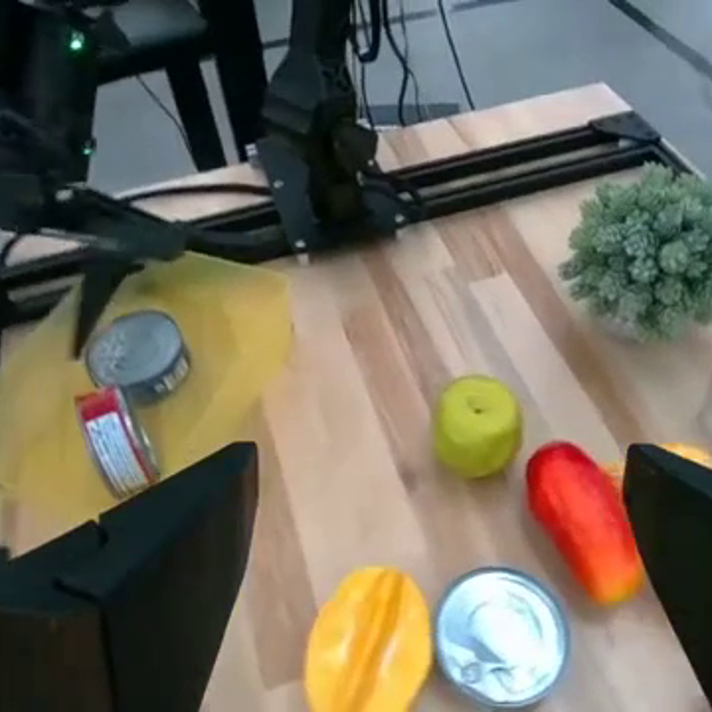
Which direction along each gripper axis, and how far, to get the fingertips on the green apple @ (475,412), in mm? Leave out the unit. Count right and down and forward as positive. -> (58, 146, 330)
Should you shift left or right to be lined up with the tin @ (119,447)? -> left
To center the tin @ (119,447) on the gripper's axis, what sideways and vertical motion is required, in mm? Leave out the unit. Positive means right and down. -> (-205, 173)
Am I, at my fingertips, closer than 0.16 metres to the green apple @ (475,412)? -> No.
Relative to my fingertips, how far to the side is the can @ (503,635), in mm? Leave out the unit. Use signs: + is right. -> 66
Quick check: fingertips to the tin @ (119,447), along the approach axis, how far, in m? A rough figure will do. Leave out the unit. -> 0.33
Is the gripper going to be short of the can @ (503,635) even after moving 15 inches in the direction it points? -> No.
